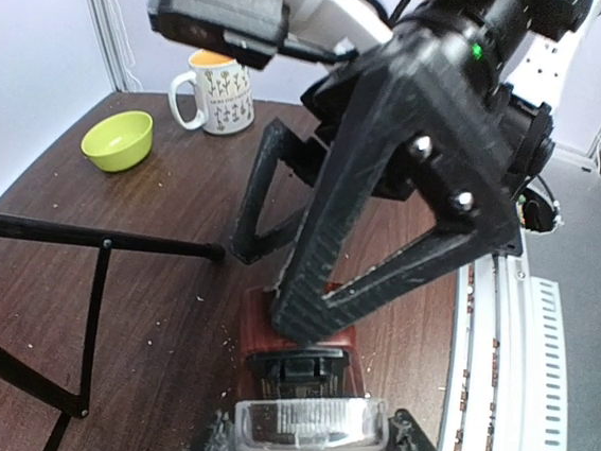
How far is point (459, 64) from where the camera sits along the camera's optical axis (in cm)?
12.7

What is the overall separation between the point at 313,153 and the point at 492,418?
0.269 meters

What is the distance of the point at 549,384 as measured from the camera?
260mm

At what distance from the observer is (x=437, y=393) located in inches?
10.68

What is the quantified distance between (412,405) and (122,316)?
0.955 ft

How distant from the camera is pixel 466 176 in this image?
9.3 cm

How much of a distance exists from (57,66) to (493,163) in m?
0.763

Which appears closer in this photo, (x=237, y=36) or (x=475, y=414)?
(x=237, y=36)

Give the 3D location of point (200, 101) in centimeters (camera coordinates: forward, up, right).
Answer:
(49.2, 18.4, -14.7)

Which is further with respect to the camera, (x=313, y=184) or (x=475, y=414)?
(x=475, y=414)

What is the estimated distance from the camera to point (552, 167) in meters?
0.481

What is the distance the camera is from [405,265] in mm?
104

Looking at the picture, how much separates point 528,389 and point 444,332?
10.3cm

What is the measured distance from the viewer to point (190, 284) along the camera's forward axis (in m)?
0.353

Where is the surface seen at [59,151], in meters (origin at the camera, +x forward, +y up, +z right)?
(0.539, 0.140, -0.436)

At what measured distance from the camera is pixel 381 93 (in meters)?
0.082

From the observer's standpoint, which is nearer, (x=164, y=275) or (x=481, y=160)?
(x=481, y=160)
